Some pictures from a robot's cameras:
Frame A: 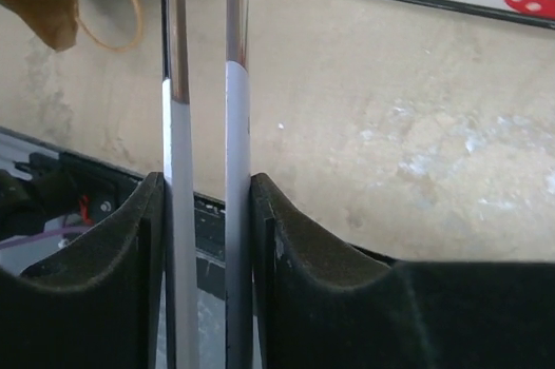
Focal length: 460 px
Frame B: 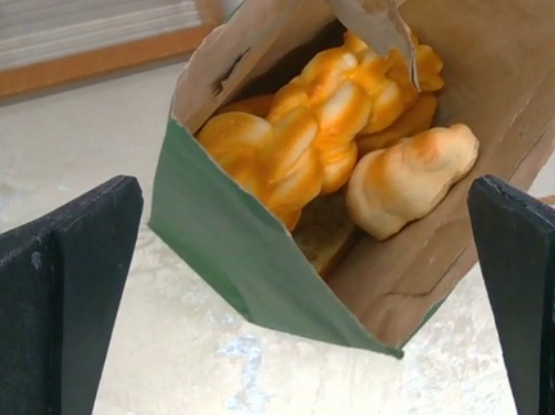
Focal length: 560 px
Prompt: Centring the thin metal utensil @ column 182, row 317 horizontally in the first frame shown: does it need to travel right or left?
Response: right

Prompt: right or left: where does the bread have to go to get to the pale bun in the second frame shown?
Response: right

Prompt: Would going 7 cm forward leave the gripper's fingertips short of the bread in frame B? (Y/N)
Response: Y

